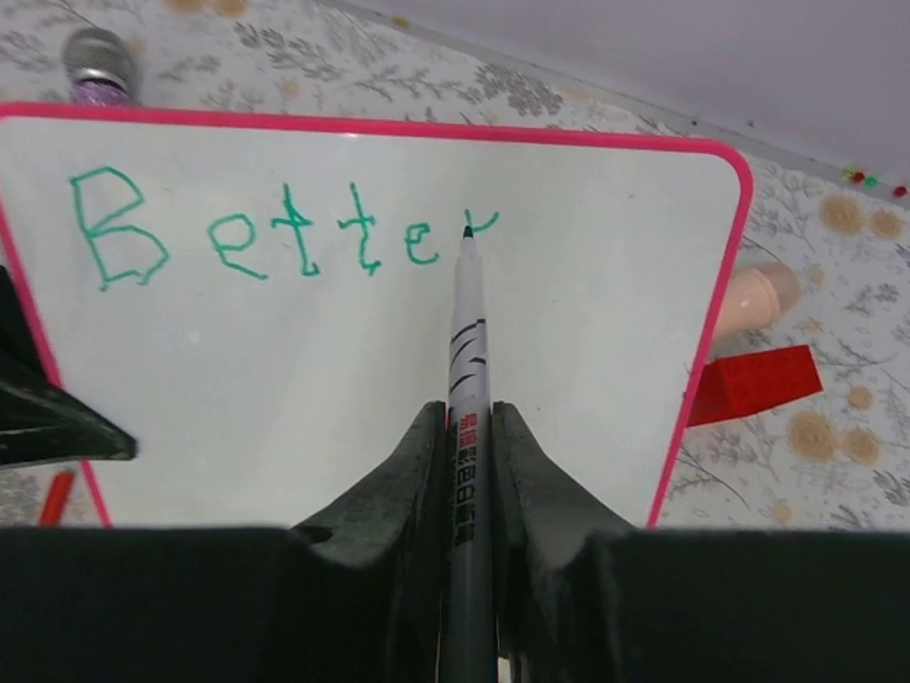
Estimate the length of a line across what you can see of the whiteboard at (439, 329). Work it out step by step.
Real size ≈ 34.8 cm
Endpoints: (28, 312), (707, 341)
Apparent size = √((707 - 28)² + (341 - 312)²) = 680 px
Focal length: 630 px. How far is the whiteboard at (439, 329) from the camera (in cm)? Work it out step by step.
Distance = focal length × real size / apparent size = 630 × 34.8 / 680 = 32.2 cm
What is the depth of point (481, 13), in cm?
54.4
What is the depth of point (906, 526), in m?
0.472
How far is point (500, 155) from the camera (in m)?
0.280
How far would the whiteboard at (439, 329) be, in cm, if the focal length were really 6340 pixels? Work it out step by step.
Distance = focal length × real size / apparent size = 6340 × 34.8 / 680 = 324.5 cm
